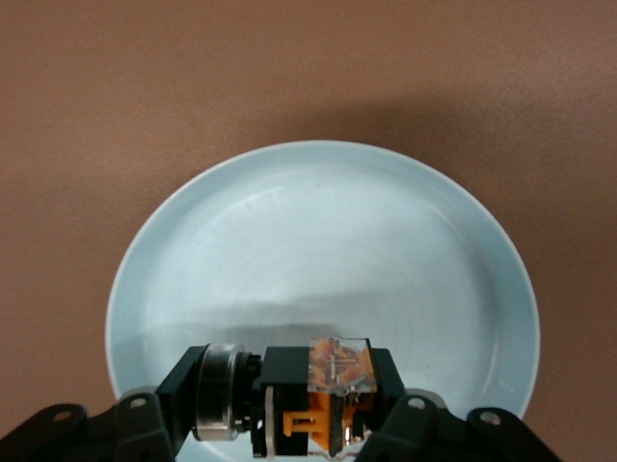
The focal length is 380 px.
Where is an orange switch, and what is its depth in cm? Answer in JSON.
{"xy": [328, 391], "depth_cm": 12.1}
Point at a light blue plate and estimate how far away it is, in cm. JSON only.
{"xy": [318, 241], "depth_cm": 16.4}
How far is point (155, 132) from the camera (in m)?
0.161
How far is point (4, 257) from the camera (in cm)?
17.5
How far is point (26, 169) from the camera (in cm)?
16.6
